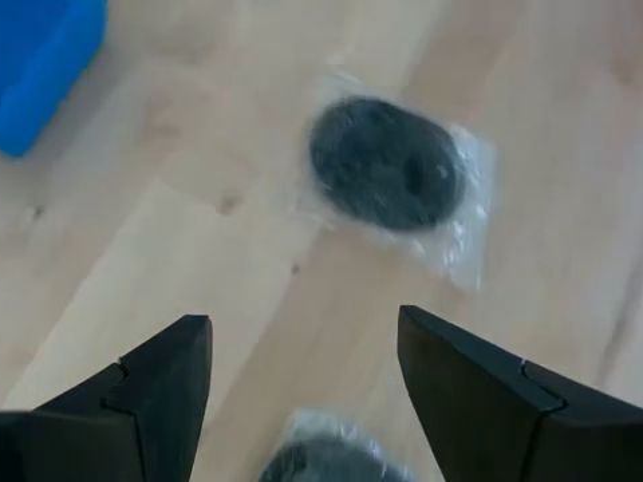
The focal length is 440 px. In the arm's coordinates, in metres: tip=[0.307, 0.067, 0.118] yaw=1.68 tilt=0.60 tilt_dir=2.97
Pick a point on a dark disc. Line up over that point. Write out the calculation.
Dark disc: at (385, 159)
Going straight down, the gripper lands at: (239, 334)
Error right in the picture ≈ 0.085 m
Error up in the picture ≈ 0.100 m
Picture right, in the arm's axes = (cos(yaw), sin(yaw)) = (cos(1.68), sin(1.68)) = (-0.109, 0.994)
Picture up, in the arm's axes = (-sin(yaw), cos(yaw)) = (-0.994, -0.109)
Move = error right · picture right + error up · picture up = 0.085 · (-0.109, 0.994) + 0.100 · (-0.994, -0.109) = (-0.109, 0.074) m
New position = tip + move = (0.307, 0.067) + (-0.109, 0.074) = (0.198, 0.141) m
Length of the move = √((-0.109)² + 0.074²) = 0.132 m
Lined up before moving (within 0.02 m)? 0.132 ≥ 0.02, so no
